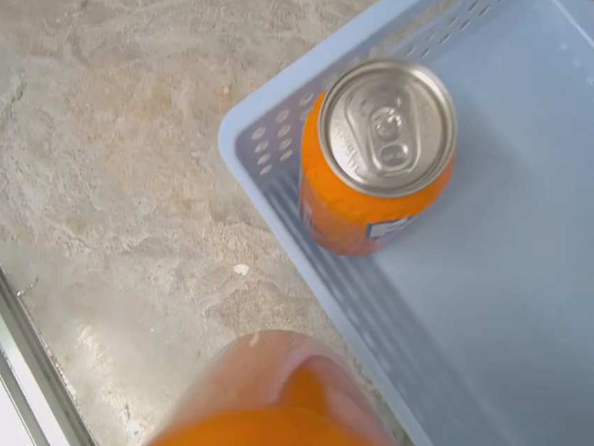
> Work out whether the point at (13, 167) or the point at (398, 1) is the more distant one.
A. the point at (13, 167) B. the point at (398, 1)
A. the point at (13, 167)
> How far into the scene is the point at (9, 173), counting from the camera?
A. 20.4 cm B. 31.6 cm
B. 31.6 cm
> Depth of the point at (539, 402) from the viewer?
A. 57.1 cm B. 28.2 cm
B. 28.2 cm
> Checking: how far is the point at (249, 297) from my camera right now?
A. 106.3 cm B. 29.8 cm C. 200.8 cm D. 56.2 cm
B. 29.8 cm
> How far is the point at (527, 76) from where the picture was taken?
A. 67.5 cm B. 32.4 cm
B. 32.4 cm
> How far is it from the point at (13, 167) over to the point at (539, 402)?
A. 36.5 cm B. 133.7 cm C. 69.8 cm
A. 36.5 cm
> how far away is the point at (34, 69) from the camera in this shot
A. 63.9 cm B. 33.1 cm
B. 33.1 cm
